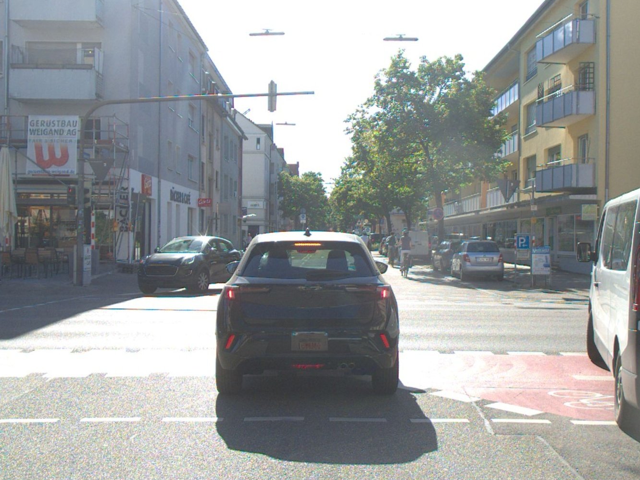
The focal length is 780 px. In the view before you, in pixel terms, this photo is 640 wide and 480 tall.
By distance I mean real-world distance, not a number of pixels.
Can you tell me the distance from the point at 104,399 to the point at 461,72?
36.6 meters

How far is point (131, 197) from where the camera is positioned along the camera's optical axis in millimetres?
30616

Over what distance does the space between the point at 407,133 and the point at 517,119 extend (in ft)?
46.8

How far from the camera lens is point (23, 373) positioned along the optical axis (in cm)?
892

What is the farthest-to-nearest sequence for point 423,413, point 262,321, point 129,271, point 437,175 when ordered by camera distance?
point 437,175 → point 129,271 → point 262,321 → point 423,413

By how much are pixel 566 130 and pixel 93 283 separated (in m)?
21.7

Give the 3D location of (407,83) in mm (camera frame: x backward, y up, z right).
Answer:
(-39230, 7555, 4447)

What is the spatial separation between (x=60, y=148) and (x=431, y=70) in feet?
67.3

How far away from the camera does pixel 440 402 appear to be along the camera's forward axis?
7.29 m

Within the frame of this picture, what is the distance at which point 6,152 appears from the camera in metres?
26.3

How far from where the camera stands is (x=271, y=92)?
77.9 ft

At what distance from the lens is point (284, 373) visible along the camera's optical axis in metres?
8.57

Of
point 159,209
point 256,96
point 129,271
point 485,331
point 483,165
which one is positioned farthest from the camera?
point 483,165

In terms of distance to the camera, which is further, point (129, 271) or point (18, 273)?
point (129, 271)

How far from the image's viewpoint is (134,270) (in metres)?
29.4

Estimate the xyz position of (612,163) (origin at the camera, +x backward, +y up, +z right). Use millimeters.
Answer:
(-30577, 2885, 11623)

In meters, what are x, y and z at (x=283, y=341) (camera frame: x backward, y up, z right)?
(-6.72, -0.83, -0.31)

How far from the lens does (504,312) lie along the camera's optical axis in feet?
50.6

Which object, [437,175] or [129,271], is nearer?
[129,271]

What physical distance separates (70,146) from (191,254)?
9.41m

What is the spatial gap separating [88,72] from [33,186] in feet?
16.1

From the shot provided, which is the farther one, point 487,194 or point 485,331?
point 487,194

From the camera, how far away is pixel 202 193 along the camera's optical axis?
48883 millimetres
